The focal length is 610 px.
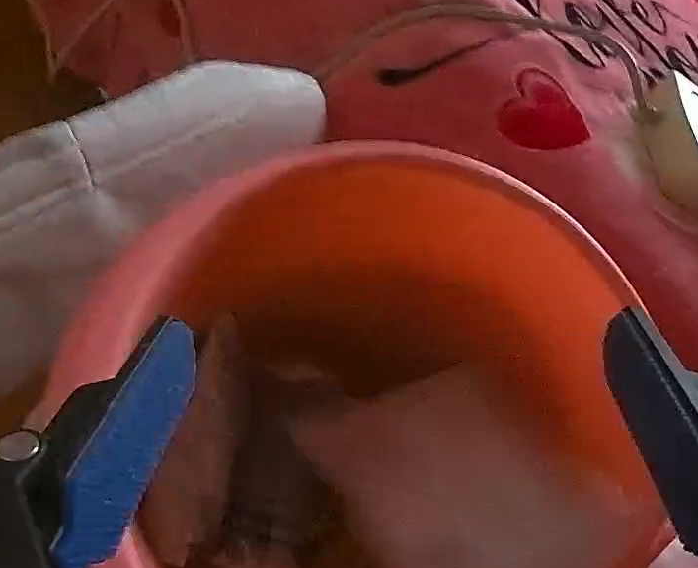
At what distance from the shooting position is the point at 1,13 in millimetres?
614

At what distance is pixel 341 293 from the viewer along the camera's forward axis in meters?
0.274

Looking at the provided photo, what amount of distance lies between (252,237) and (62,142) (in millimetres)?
78

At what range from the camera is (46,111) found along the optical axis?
591mm

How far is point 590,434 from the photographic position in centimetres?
24.3

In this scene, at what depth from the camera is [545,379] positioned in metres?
0.261

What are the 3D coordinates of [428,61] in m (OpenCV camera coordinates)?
(0.043, -0.119, 0.310)

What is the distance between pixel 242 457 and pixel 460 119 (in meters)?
0.203

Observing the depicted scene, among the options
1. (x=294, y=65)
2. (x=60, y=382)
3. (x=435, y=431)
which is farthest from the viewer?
(x=294, y=65)

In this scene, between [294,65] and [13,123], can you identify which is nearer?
[294,65]

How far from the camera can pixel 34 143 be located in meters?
0.193

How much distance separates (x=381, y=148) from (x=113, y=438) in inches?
5.87

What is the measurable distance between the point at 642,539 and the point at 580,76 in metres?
0.259

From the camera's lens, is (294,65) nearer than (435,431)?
No

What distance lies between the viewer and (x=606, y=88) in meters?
0.334

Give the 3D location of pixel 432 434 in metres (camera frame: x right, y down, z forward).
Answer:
(0.037, 0.069, 0.270)

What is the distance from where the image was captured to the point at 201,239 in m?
0.173

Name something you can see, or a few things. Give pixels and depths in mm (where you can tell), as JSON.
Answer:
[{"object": "white cloth", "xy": [50, 226], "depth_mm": 203}, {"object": "white packet", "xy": [457, 513]}, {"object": "brownish carton", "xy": [208, 451], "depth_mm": 268}]
